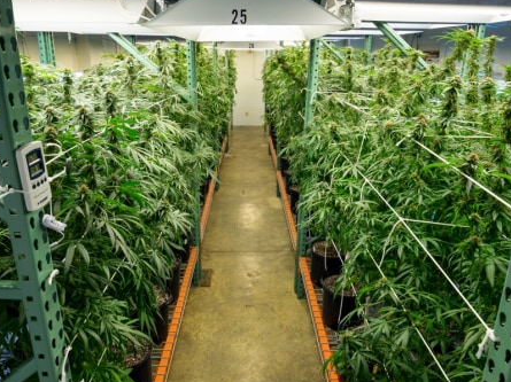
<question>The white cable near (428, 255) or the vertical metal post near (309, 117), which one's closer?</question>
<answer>the white cable</answer>
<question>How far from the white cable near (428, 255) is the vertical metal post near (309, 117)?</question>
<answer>6.7 ft</answer>
